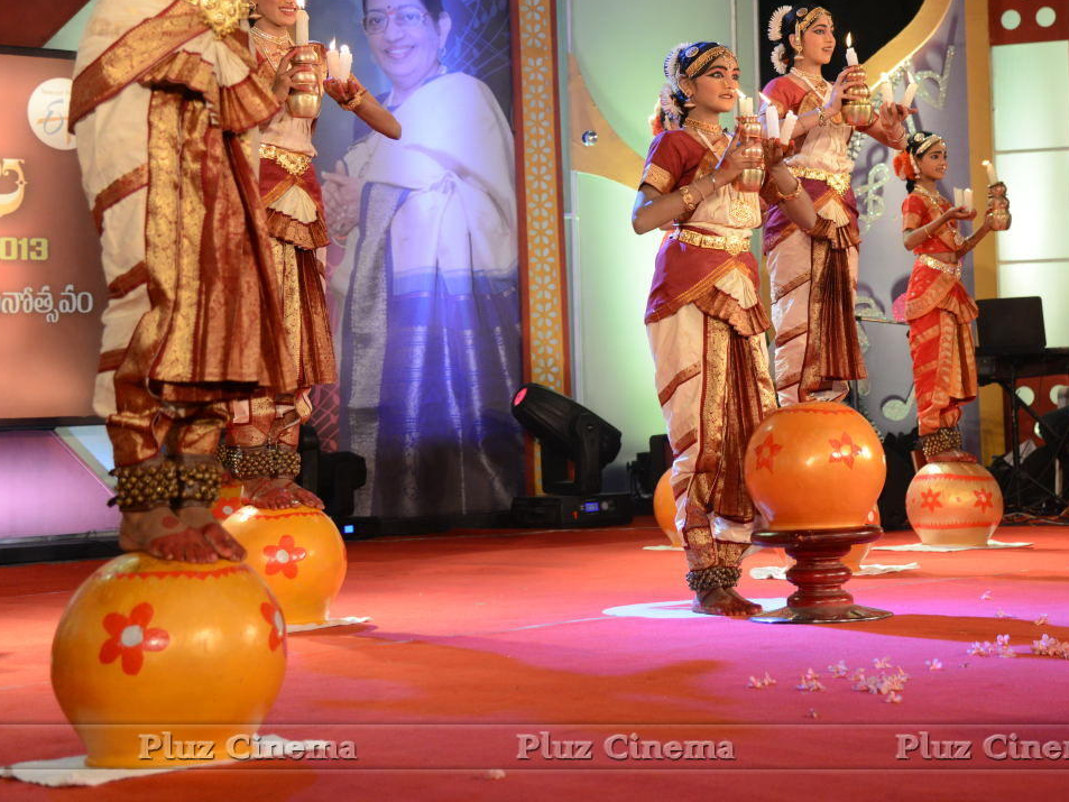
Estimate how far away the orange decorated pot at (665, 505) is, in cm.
658.6
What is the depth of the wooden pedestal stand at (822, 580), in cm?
464.5
